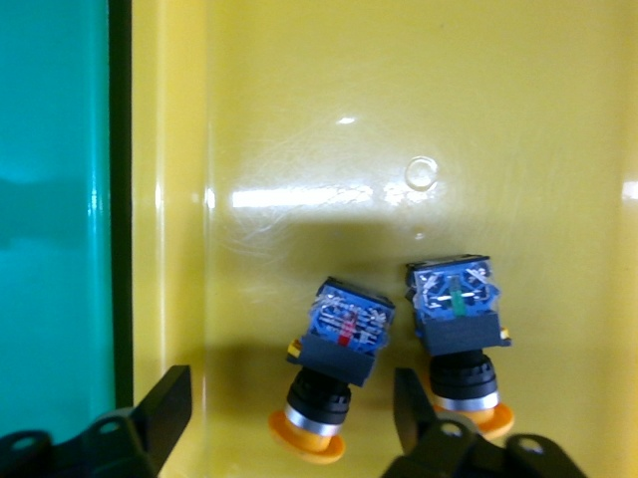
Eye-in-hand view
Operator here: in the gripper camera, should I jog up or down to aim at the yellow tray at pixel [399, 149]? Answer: Up
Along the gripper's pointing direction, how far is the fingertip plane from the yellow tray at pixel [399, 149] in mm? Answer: 37 millimetres
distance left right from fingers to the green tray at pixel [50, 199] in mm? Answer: 131 millimetres left
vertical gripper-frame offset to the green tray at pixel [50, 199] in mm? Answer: 76 millimetres up
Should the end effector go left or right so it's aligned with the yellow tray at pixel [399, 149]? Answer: Right
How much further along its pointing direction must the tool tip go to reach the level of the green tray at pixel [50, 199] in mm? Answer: 47 millimetres
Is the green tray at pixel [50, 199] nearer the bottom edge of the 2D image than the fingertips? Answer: No
